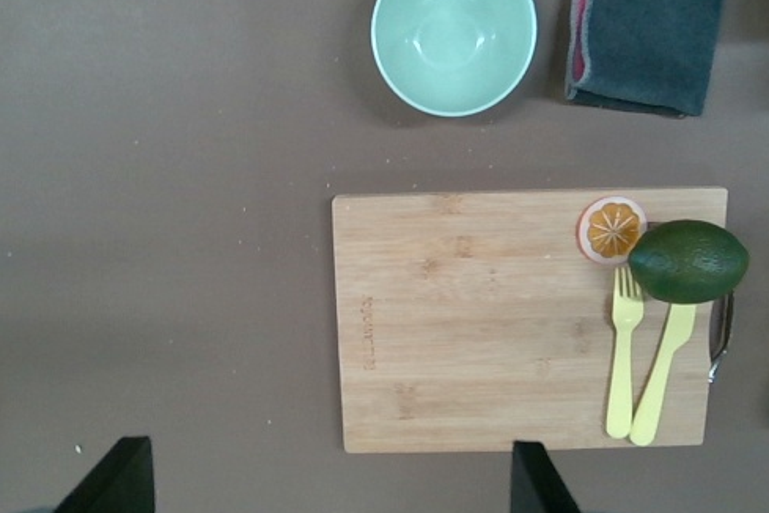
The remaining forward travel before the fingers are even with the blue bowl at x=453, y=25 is 34.0 centimetres.
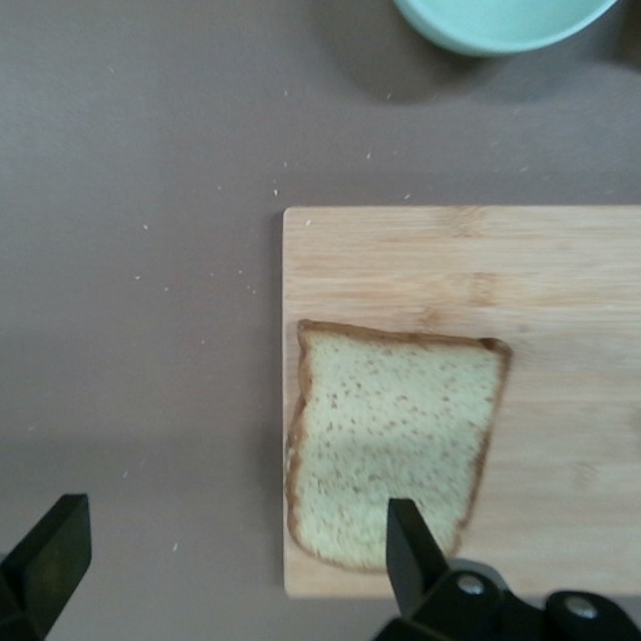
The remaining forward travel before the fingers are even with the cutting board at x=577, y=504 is 13.8 centimetres.
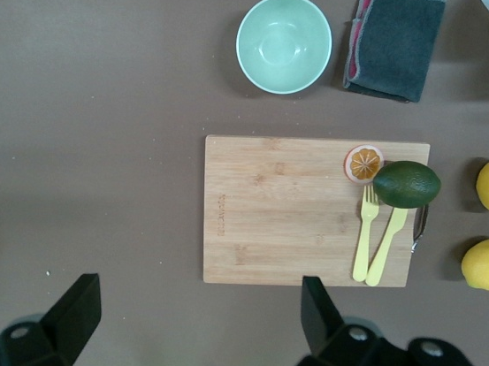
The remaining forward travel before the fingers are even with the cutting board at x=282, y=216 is 35.4 centimetres.
